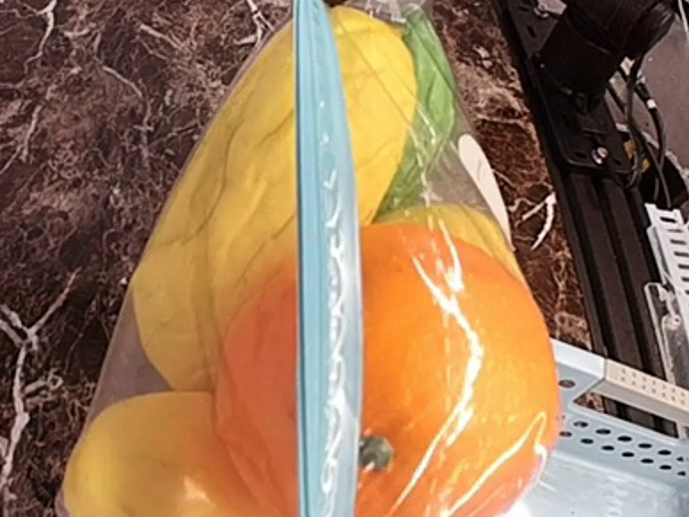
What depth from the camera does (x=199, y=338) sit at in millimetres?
136

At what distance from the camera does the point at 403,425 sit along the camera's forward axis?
11.4cm

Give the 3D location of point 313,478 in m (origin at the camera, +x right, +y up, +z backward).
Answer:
(-0.005, -0.035, -0.092)

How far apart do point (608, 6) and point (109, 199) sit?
35.7cm

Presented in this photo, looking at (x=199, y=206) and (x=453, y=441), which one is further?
(x=199, y=206)

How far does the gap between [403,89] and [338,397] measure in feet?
0.274

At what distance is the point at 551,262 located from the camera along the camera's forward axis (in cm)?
38.7

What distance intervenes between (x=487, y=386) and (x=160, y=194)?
0.276 m

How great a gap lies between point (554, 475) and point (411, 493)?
9.26 inches

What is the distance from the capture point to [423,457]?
0.371 feet

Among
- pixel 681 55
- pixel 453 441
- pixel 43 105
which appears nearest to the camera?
pixel 453 441

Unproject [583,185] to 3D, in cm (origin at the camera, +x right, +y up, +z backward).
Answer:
(18.0, 5.5, -43.3)

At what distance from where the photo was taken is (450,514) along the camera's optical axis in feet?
0.374

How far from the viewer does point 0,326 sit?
28.4 centimetres

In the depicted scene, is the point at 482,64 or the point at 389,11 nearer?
the point at 389,11

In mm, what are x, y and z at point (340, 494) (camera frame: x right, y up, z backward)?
(0, -38, -92)

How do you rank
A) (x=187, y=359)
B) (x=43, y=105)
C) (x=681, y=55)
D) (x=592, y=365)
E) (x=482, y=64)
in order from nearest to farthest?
(x=187, y=359), (x=592, y=365), (x=43, y=105), (x=482, y=64), (x=681, y=55)

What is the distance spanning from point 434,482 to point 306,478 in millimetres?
33

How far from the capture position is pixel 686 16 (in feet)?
2.066

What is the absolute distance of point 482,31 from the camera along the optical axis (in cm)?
50.6

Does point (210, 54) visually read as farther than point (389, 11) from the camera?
Yes

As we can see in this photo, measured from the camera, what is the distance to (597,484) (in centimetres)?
31.2
